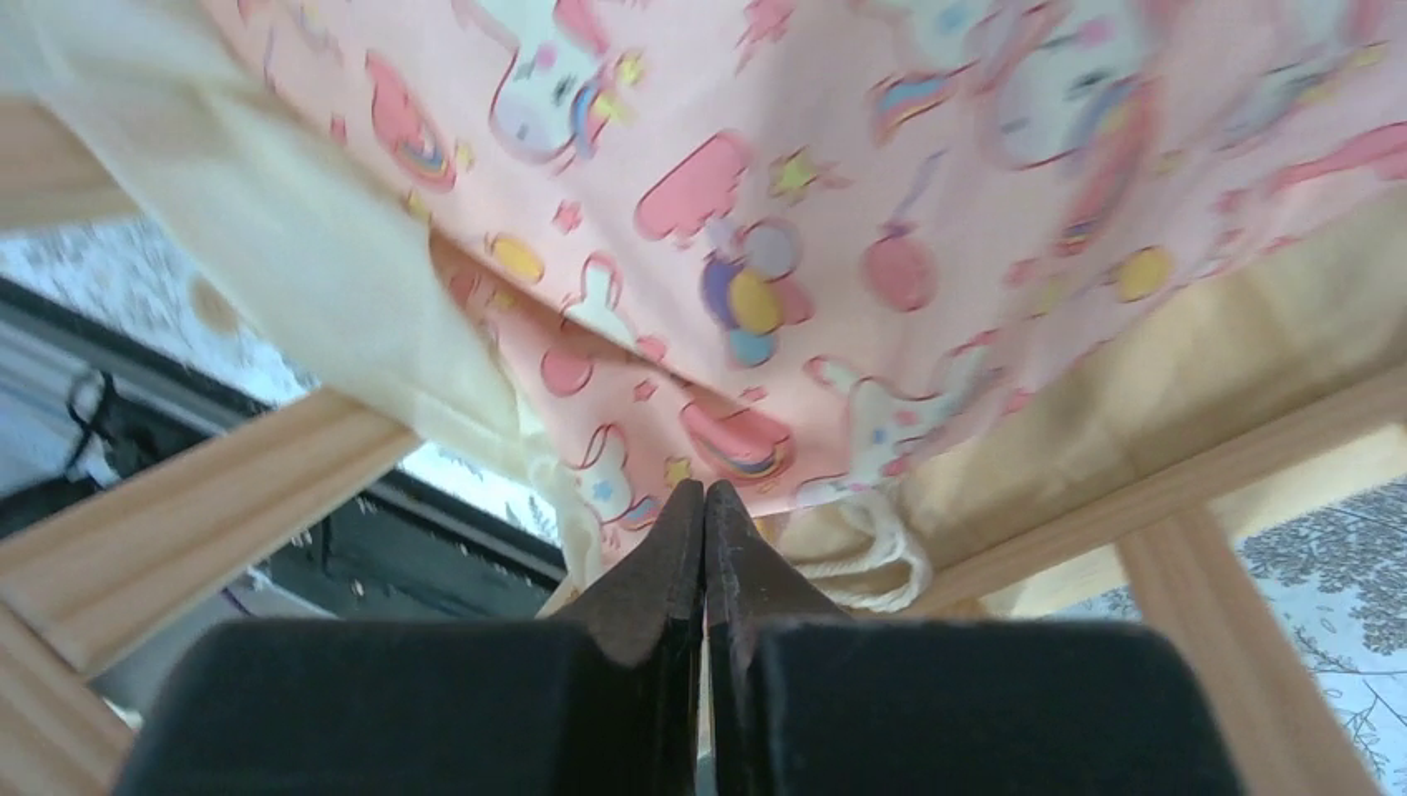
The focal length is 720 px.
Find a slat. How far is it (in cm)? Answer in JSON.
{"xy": [110, 567], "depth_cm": 13.0}
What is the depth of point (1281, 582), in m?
0.323
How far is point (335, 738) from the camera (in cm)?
3.0
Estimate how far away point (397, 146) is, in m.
0.184
